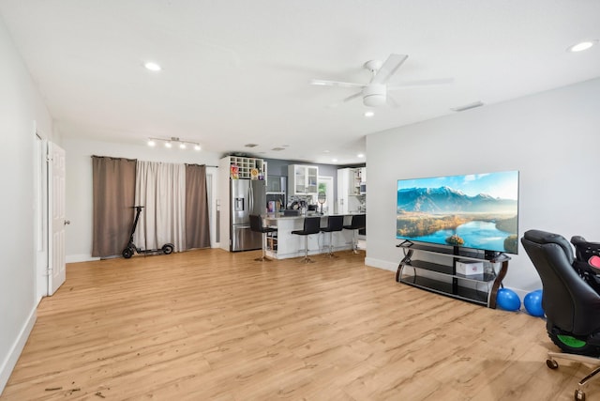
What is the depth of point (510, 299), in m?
3.34
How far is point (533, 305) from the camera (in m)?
3.16
